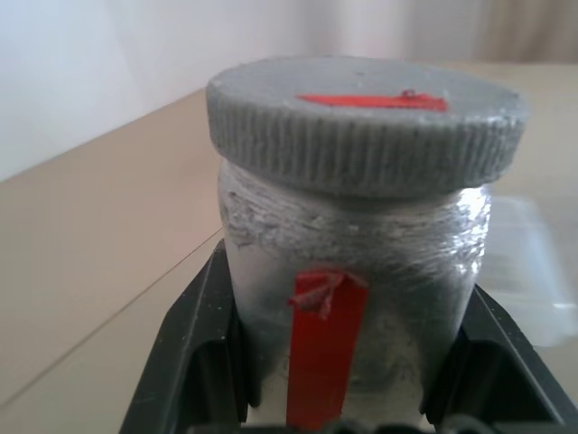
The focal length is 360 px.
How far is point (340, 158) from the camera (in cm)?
5.3
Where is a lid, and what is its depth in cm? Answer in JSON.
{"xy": [338, 126], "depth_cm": 5.1}
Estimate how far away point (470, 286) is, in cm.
6.0
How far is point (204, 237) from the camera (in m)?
0.32
